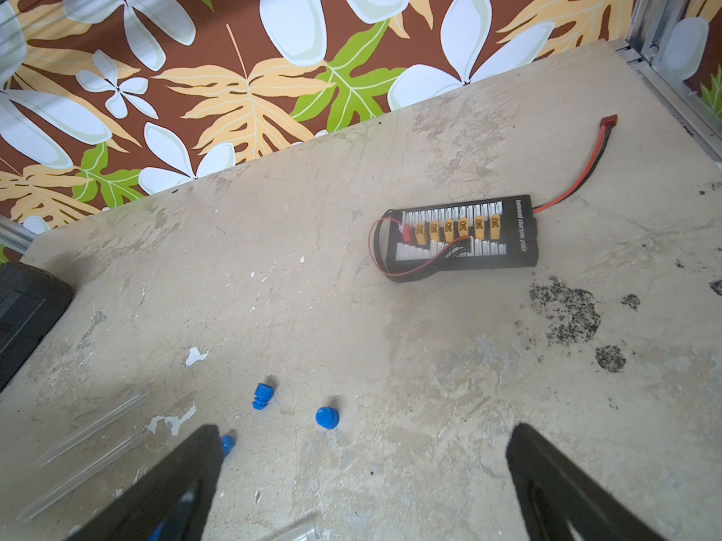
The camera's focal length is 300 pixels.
1. I need the approach-axis distance from the fingertips to the blue stopper located at (326, 415).
0.116 meters more.
2. sideways move needed to align with the blue stopper located at (326, 415)?
Close to 0.032 meters to the left.
